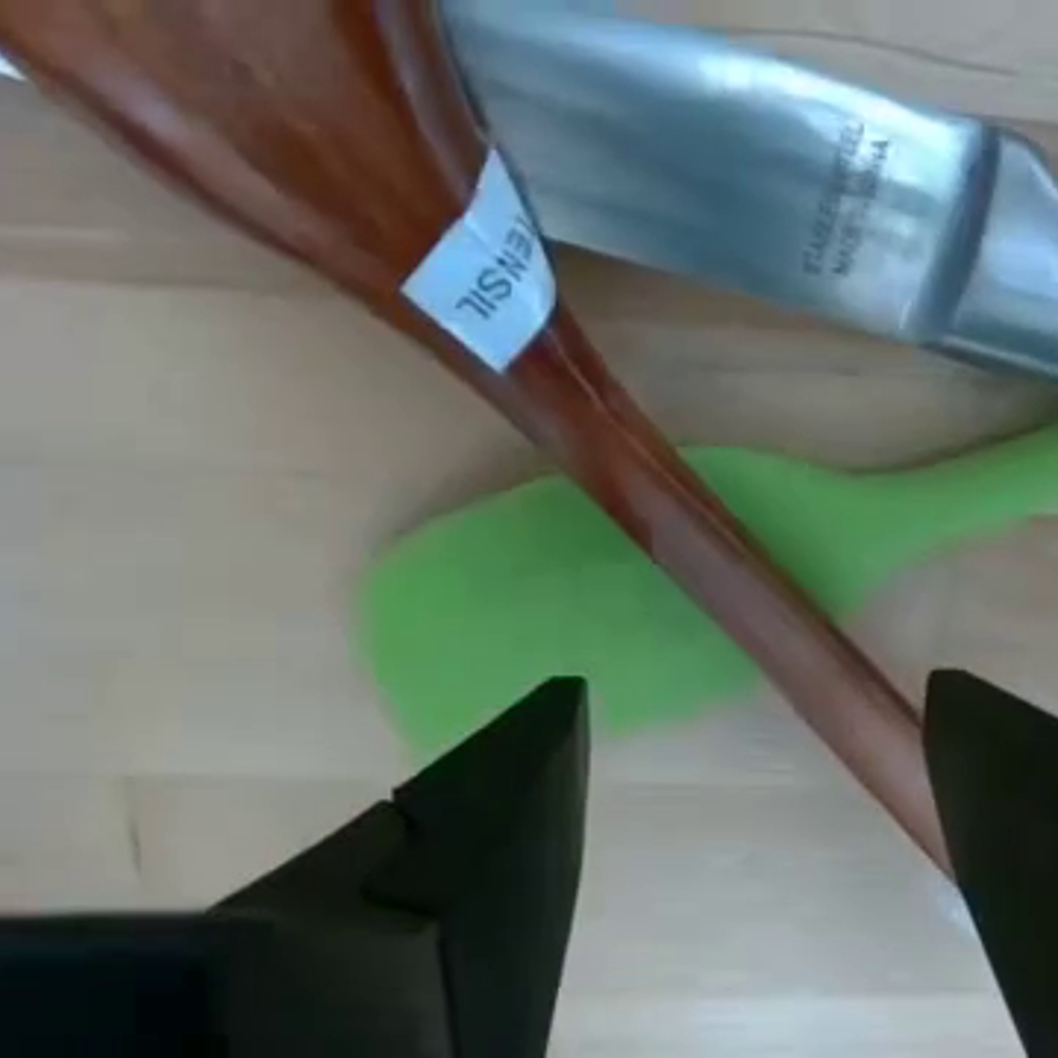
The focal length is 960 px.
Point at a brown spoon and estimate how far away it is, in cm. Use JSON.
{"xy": [289, 104], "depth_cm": 7.6}
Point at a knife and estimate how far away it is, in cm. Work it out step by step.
Position in the image: (721, 166)
Edges: (993, 363), (1051, 177)
Apparent span = sqrt((1051 - 993)**2 + (363 - 177)**2) = 195 px
True span ~ 1.8 cm
Distance = focal length * true span / apparent span = 960 * 1.8 / 195 = 8.9 cm
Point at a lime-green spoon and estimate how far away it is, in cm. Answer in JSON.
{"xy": [512, 598], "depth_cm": 11.8}
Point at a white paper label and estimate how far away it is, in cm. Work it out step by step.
Position in the image: (480, 283)
Edges: (447, 230), (553, 300)
Apparent span = sqrt((553 - 447)**2 + (300 - 230)**2) = 127 px
True span ~ 1.1 cm
Distance = focal length * true span / apparent span = 960 * 1.1 / 127 = 8.3 cm
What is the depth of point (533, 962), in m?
0.080
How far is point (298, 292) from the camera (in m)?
0.104
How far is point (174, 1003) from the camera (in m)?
0.036
